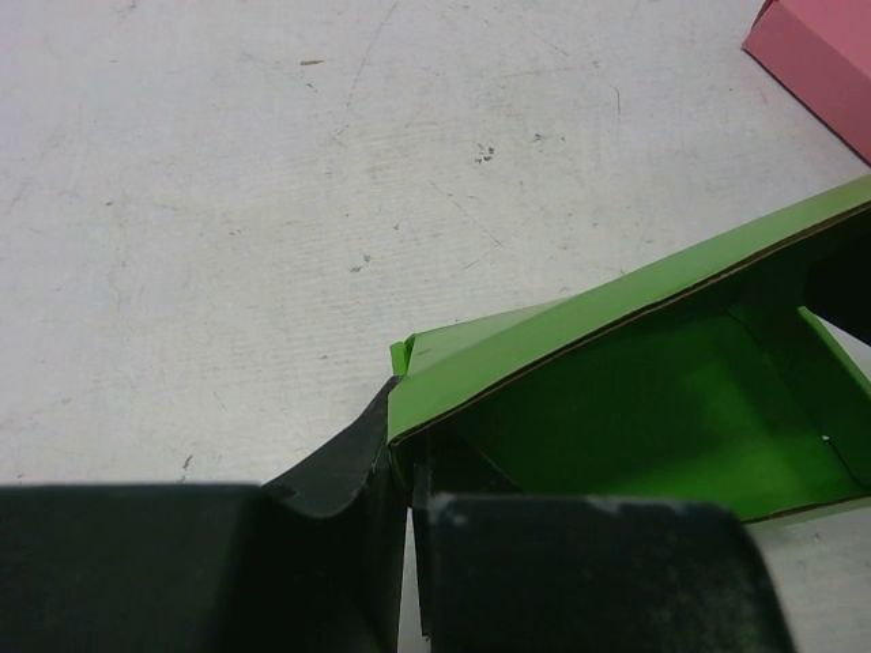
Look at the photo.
If only the left half of the picture were blacked out, would the smooth pink box seen at (811, 44) be mostly blacked out too? Answer in JSON. Answer: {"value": "no"}
Which way, left or right, is the correct direction to pan the camera to centre the smooth pink box seen at (811, 44)? Answer in JSON. Answer: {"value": "right"}
Which side should I shove the green paper box seen at (687, 380) from, left or right, so it slides out of the frame across the closer side edge? Answer in JSON. Answer: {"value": "left"}
